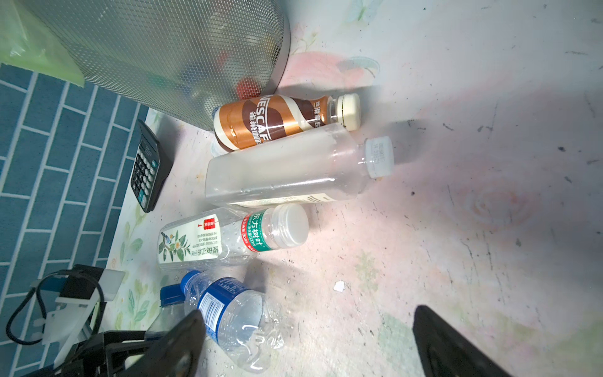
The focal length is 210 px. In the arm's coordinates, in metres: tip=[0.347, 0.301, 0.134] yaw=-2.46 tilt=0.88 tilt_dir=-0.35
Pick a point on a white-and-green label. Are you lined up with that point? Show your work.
White-and-green label: pixel (221, 238)
Spot straight below the gripper: (374, 287)
Gap right in the picture ≈ -0.135 m
Gap up in the picture ≈ 0.043 m
Picture right, in the arm's axes = (cos(yaw), sin(yaw)) = (cos(-2.46), sin(-2.46)) = (-0.777, -0.630)
Picture up, in the arm's axes = (-sin(yaw), cos(yaw)) = (0.630, -0.777)
Move = gap right · picture right + gap up · picture up = -0.135 · (-0.777, -0.630) + 0.043 · (0.630, -0.777) = (0.132, 0.052) m
Goal = tip + move = (0.347, 0.301) + (0.132, 0.052) = (0.479, 0.353) m
Distance to move = √(0.132² + 0.052²) = 0.142 m
Lined up (within 0.02 m)? 0.142 ≥ 0.02, so no
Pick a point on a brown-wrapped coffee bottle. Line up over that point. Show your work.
Brown-wrapped coffee bottle: pixel (274, 120)
Spot straight below the gripper: (374, 287)
Gap right in the picture ≈ -0.073 m
Gap up in the picture ≈ 0.152 m
Picture right, in the arm's axes = (cos(yaw), sin(yaw)) = (cos(-2.46), sin(-2.46)) = (-0.777, -0.630)
Picture up, in the arm's axes = (-sin(yaw), cos(yaw)) = (0.630, -0.777)
Move = gap right · picture right + gap up · picture up = -0.073 · (-0.777, -0.630) + 0.152 · (0.630, -0.777) = (0.152, -0.072) m
Goal = tip + move = (0.347, 0.301) + (0.152, -0.072) = (0.499, 0.229) m
Distance to move = √(0.152² + (-0.072)²) = 0.168 m
Lined up to begin with (within 0.02 m)? 0.168 ≥ 0.02, so no
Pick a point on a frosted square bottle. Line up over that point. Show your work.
Frosted square bottle: pixel (286, 166)
Spot straight below the gripper: (374, 287)
Gap right in the picture ≈ -0.054 m
Gap up in the picture ≈ 0.100 m
Picture right, in the arm's axes = (cos(yaw), sin(yaw)) = (cos(-2.46), sin(-2.46)) = (-0.777, -0.630)
Picture up, in the arm's axes = (-sin(yaw), cos(yaw)) = (0.630, -0.777)
Move = gap right · picture right + gap up · picture up = -0.054 · (-0.777, -0.630) + 0.100 · (0.630, -0.777) = (0.105, -0.044) m
Goal = tip + move = (0.347, 0.301) + (0.105, -0.044) = (0.452, 0.257) m
Distance to move = √(0.105² + (-0.044)²) = 0.114 m
Lined up to begin with (within 0.02 m)? 0.114 ≥ 0.02, so no
